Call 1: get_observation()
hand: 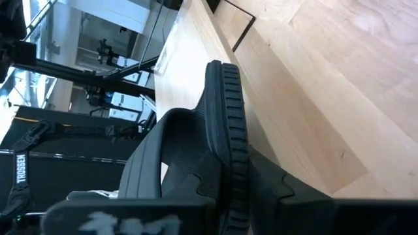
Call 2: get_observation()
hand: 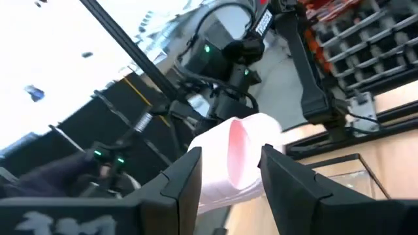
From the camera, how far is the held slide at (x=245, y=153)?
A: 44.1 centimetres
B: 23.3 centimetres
B
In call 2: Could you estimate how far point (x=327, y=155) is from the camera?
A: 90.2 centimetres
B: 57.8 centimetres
B
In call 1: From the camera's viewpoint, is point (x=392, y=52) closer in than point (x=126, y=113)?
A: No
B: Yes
B
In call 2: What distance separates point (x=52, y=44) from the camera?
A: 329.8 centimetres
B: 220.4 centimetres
A
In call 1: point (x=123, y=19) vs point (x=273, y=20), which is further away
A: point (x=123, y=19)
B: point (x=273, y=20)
A
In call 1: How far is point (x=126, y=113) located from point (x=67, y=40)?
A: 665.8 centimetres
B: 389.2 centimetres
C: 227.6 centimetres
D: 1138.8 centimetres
C
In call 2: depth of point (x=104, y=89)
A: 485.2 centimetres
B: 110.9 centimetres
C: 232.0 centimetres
C
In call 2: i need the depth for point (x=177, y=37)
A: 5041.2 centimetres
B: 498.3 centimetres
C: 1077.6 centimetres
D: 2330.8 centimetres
B
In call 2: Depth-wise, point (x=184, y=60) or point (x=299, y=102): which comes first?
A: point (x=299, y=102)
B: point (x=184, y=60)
B
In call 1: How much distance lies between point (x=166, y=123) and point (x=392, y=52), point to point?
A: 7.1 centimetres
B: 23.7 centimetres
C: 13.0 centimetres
B
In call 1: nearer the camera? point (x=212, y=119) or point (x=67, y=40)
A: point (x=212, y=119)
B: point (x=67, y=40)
A
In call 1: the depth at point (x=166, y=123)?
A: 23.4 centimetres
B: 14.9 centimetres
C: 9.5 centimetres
B
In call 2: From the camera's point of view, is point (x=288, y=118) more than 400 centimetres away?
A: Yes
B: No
B
